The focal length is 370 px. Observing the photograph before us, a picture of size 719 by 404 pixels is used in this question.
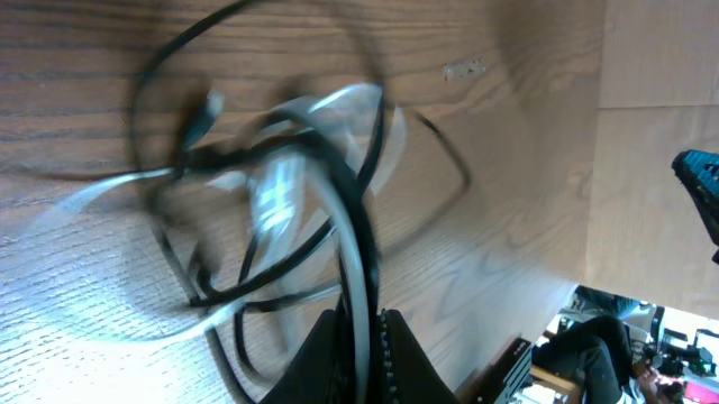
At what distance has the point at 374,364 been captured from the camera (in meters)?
0.081

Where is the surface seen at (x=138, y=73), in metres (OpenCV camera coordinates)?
(-0.108, -0.063, 0.175)

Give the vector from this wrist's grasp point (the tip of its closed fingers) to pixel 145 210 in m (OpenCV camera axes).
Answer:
(-0.110, -0.030, 0.091)

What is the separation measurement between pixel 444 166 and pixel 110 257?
0.292 metres

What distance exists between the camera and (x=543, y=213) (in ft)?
1.952

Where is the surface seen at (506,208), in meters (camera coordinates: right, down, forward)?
(0.194, 0.008, 0.491)

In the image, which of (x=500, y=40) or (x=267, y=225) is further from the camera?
(x=500, y=40)

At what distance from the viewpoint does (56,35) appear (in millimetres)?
153

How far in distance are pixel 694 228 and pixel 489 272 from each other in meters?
0.498

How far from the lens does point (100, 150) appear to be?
0.170 meters

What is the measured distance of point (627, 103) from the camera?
696 mm

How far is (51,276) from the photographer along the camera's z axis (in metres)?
0.163

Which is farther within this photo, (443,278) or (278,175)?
(443,278)

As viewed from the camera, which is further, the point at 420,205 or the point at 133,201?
the point at 420,205

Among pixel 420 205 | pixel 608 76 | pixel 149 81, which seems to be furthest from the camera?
pixel 608 76

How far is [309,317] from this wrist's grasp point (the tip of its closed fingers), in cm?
19.1

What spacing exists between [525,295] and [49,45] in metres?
0.634

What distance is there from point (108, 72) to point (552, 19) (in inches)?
21.70

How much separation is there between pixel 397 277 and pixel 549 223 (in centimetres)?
40.5

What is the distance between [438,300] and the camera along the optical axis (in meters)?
0.404

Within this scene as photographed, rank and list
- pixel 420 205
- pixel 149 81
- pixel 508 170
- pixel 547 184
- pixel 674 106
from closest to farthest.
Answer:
1. pixel 149 81
2. pixel 420 205
3. pixel 508 170
4. pixel 547 184
5. pixel 674 106

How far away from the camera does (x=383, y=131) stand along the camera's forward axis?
0.302 m

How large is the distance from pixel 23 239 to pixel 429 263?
31.5 cm

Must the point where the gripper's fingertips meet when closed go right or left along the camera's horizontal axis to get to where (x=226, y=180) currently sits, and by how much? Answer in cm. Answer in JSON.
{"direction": "left", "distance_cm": 7.9}

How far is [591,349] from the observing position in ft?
4.724

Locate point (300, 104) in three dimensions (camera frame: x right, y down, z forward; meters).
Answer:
(-0.041, -0.065, 0.242)

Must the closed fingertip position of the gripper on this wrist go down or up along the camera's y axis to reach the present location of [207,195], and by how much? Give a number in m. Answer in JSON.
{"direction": "up", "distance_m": 0.037}
